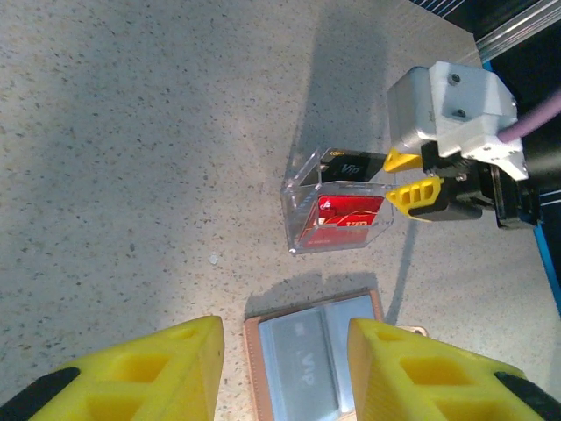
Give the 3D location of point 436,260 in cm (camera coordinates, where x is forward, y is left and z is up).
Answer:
(44.9, -20.6, -6.7)

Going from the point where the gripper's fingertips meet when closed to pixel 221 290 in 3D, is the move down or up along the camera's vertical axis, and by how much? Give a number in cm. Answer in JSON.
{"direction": "down", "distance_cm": 3.2}

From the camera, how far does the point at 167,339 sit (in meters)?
0.075

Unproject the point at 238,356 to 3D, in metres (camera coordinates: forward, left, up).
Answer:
(0.273, 0.033, -0.118)

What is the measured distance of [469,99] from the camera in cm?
17.3

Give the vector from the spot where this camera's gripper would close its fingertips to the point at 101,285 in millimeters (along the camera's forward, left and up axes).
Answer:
(140, 125, -18)

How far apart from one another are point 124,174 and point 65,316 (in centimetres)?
10.6

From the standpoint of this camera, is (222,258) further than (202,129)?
No

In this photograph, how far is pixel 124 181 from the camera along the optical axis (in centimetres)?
25.9

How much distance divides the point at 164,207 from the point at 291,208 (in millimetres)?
116

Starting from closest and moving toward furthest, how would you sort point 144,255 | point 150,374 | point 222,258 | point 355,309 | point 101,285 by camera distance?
point 150,374
point 101,285
point 144,255
point 222,258
point 355,309

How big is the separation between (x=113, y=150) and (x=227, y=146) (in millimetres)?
98

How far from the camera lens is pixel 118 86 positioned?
0.901 feet

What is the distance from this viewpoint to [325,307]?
32.3cm

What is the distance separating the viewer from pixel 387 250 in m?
0.402

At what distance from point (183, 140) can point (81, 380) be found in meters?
0.256

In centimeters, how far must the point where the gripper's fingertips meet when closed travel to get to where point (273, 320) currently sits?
20.3

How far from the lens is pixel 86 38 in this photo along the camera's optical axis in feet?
0.886

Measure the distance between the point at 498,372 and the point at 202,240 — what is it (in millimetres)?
243

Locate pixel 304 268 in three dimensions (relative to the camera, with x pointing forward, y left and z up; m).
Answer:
(0.330, -0.023, -0.057)

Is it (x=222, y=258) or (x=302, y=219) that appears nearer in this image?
(x=222, y=258)

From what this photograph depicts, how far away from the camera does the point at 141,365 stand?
2.80 inches

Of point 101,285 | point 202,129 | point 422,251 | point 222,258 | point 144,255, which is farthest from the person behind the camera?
point 422,251

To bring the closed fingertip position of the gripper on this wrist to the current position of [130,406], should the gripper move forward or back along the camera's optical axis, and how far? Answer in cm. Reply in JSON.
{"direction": "back", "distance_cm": 3.5}

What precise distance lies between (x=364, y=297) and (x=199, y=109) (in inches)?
9.68

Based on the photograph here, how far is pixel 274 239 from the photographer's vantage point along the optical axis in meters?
0.320

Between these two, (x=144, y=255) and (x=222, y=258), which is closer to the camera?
(x=144, y=255)
